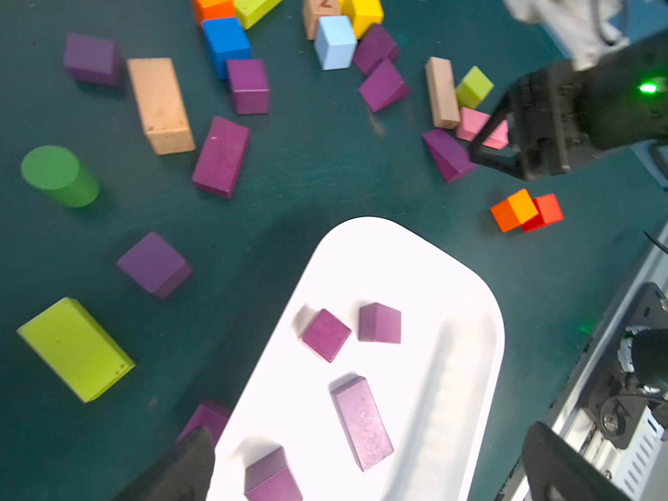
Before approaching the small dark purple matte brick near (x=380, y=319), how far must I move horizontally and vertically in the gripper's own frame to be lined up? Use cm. 1.1 centimeters right and 7.3 centimeters down
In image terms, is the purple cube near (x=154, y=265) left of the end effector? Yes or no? yes
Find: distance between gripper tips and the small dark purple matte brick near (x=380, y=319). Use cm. 16.1 centimeters
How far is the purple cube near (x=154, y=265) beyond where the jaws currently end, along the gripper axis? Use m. 0.121 meters
